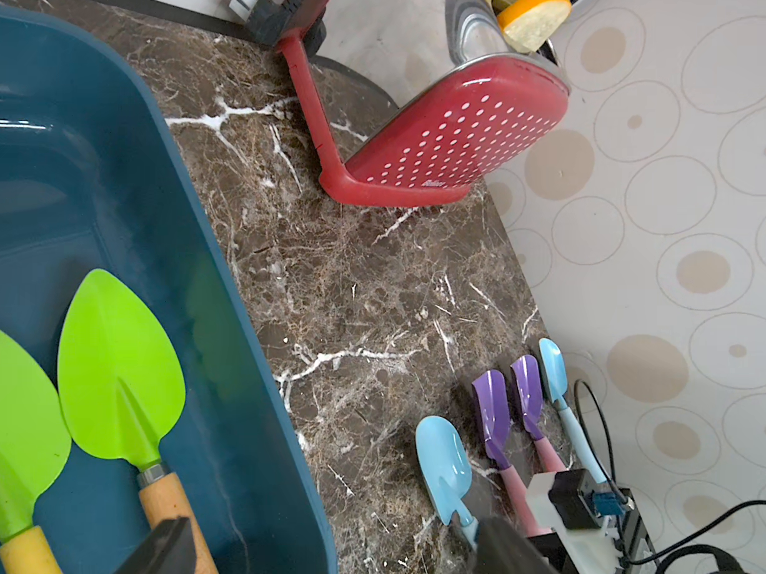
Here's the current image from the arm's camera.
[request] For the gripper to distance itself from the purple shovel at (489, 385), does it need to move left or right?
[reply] Left
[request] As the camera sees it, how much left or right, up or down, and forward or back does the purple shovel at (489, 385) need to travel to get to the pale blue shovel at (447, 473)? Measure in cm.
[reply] Left 7.0 cm; down 6.8 cm; back 7.5 cm
